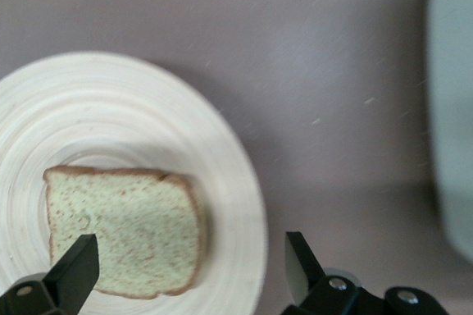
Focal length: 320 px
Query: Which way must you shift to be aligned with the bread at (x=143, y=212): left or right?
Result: left
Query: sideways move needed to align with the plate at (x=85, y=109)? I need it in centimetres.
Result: 10.2 cm left
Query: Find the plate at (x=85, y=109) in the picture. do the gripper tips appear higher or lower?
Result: lower
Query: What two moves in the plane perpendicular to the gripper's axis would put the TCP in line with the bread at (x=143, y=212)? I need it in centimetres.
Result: 4.8 cm left; 3.1 cm down
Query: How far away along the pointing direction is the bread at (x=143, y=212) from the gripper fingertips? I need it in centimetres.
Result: 11.0 cm
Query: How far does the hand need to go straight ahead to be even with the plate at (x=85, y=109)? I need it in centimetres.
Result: 12.8 cm
